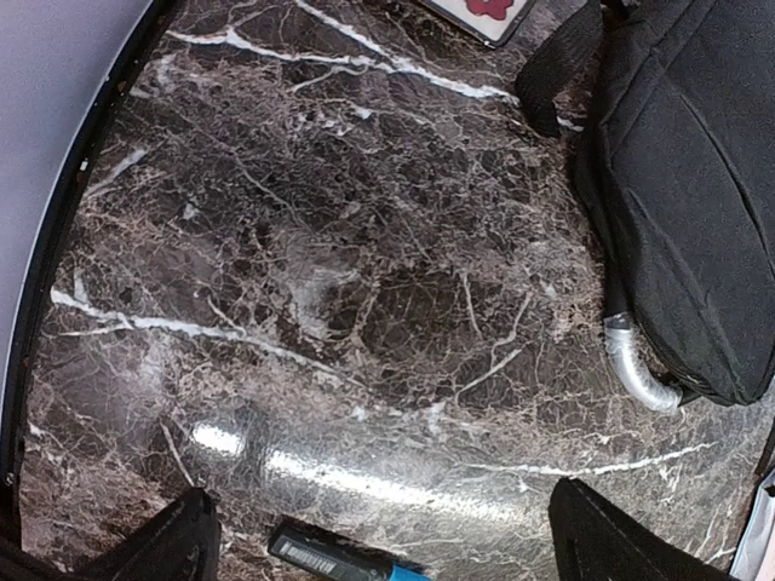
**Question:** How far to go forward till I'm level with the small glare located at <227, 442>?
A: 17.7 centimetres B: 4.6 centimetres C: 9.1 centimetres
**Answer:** C: 9.1 centimetres

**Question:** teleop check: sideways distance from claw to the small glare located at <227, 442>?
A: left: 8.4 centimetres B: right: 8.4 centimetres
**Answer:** A: left: 8.4 centimetres

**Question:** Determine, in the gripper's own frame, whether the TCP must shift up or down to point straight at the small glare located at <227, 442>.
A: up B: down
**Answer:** B: down

